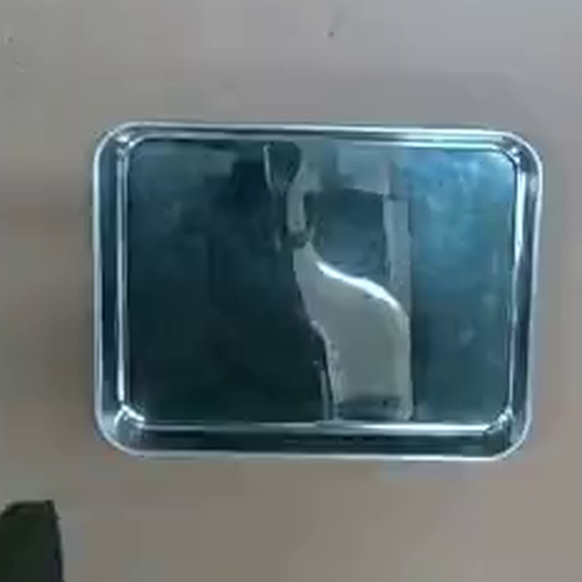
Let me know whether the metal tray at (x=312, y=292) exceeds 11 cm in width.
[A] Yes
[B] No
[A]
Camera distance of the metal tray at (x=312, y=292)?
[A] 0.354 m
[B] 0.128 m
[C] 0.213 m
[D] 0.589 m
[D]
